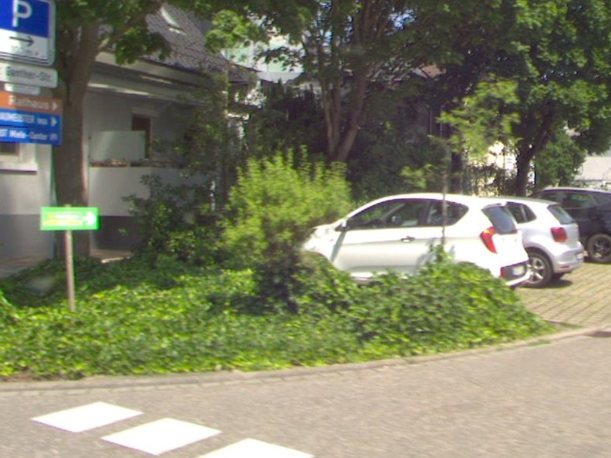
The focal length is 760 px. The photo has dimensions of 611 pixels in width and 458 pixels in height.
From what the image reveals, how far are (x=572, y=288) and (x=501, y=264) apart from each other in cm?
301

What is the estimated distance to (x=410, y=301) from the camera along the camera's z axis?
7306 millimetres

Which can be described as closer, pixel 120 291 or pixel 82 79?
pixel 120 291

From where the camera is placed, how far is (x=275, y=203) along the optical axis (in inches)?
303

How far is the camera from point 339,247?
1110 centimetres

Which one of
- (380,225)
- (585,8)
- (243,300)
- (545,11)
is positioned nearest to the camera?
(243,300)

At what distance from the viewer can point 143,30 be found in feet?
38.5

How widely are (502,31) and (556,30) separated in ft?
12.6

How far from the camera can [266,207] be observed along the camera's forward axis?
25.6ft

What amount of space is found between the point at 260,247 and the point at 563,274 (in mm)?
7547

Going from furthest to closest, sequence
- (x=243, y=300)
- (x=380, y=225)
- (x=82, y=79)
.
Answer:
(x=380, y=225)
(x=82, y=79)
(x=243, y=300)

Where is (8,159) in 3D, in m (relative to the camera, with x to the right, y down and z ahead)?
(-5.64, -1.32, 15.66)

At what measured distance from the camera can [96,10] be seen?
354 inches

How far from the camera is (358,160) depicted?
15746 mm

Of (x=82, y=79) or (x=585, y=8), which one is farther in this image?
(x=585, y=8)

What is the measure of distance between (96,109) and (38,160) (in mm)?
1893

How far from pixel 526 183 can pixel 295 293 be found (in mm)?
20973

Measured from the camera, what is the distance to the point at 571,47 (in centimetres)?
1784

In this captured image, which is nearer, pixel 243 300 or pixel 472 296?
pixel 472 296

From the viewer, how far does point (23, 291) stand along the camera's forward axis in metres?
9.29

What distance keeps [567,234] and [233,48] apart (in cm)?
606

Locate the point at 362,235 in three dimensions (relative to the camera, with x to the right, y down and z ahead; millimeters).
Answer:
(842, 86, 10939)

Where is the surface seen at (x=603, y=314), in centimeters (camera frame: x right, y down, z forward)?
(400, 111, 980)
